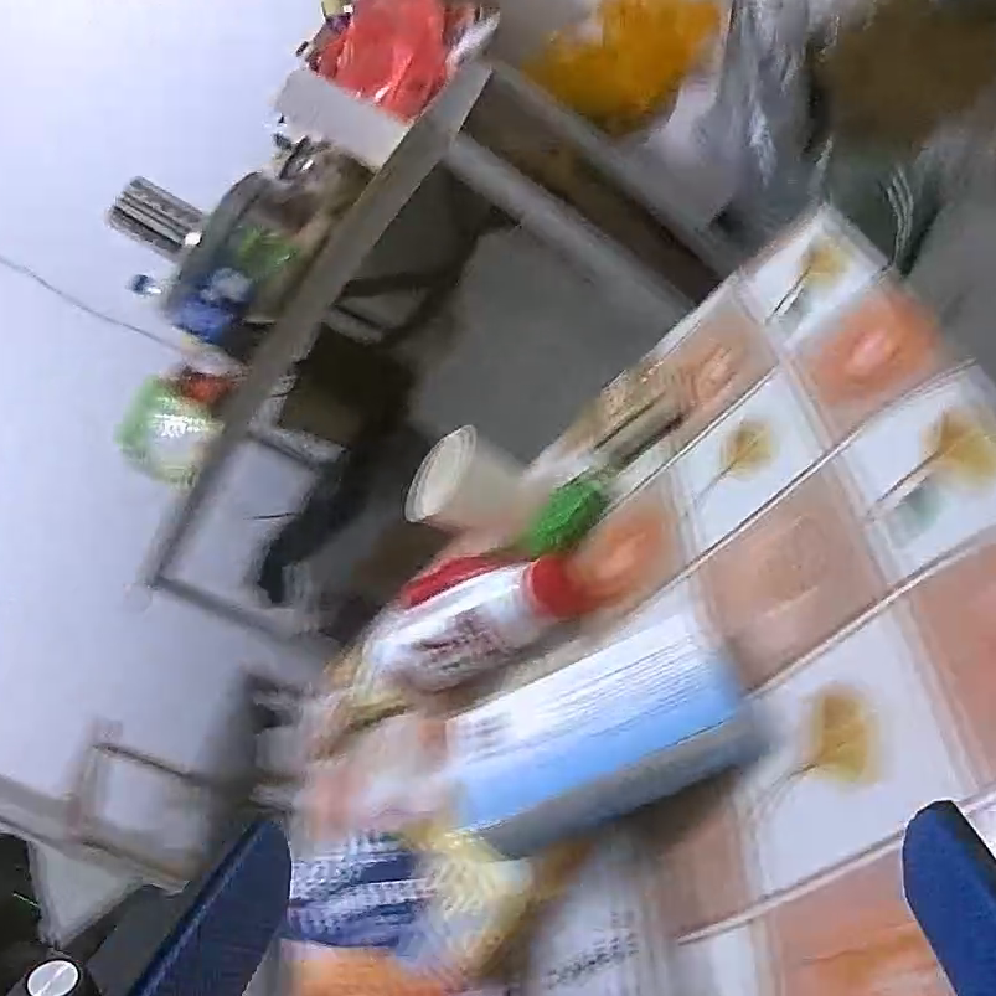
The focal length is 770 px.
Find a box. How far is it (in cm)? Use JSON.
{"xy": [600, 739], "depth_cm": 33.4}
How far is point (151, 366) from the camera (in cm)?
229.9
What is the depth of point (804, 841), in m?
0.286
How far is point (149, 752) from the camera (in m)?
1.725
